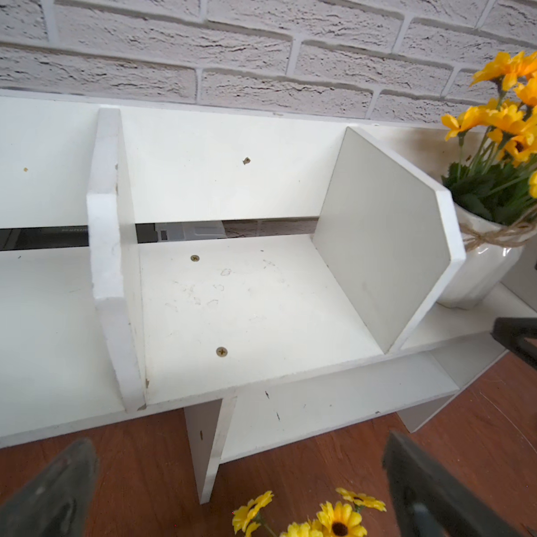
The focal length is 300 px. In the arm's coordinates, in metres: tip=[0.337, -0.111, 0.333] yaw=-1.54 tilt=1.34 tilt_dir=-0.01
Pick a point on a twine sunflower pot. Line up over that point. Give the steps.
Twine sunflower pot: at (492, 241)
Where the gripper would land: (222, 511)
Error right in the image ≈ 0.196 m
Error up in the image ≈ 0.150 m
Image right, in the arm's axes = (cos(yaw), sin(yaw)) = (cos(-1.54), sin(-1.54)) = (0.031, -1.000)
Image up, in the arm's axes = (-sin(yaw), cos(yaw)) = (1.000, 0.031)
Move = error right × image right + error up × image up = 0.196 × (0.031, -1.000) + 0.150 × (1.000, 0.031) = (0.156, -0.191) m
Goal = tip + move = (0.337, -0.111) + (0.156, -0.191) = (0.493, -0.302) m
Distance to move = √(0.156² + (-0.191)²) = 0.247 m
Lined up before the move (within 0.02 m)? 0.247 ≥ 0.02, so no
